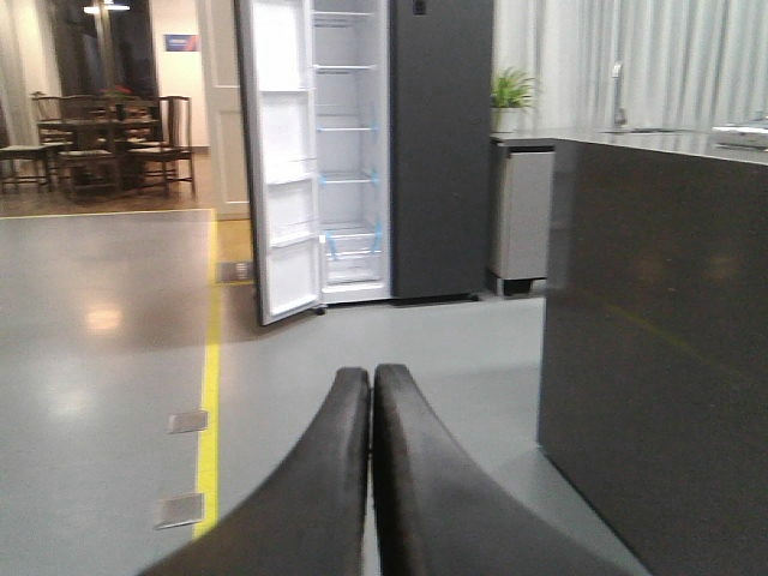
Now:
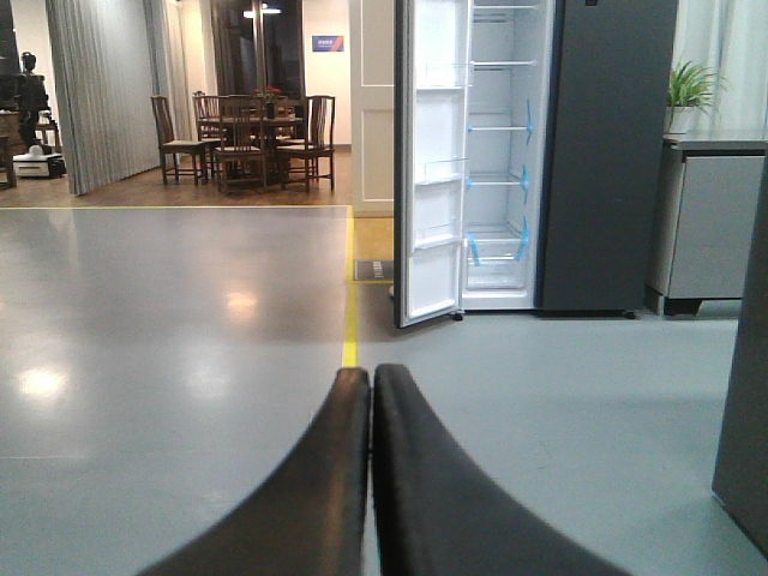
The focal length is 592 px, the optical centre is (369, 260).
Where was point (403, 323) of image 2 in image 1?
[266, 321]
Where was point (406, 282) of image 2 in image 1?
[265, 281]
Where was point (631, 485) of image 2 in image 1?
[469, 446]
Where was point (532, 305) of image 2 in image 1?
[389, 295]
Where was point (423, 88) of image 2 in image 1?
[267, 90]
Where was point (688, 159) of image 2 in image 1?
[512, 155]
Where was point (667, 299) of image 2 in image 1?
[505, 281]
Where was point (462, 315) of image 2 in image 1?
[324, 308]
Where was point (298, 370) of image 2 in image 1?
[157, 377]
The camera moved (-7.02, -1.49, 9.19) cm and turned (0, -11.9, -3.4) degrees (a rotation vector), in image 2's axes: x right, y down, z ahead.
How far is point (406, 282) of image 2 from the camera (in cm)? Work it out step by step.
Match in image 1: (265, 281)
Lens distortion: small
Without the rotation = (265, 281) rotated by (0, 11.9, 3.4) degrees = (388, 278)
Parallax in x = 388 − 406 = -18 px
Pixels from centre = 388 − 369 = 19 px
Depth = (focal length × move right − pixels from centre × move ahead) ÷ parallax = (592 × (-7.02) − 19 × 9.19) ÷ (-18) = (-4155.84 − 174.61) ÷ (-18) = -4330.45 ÷ (-18) = 240.6 cm
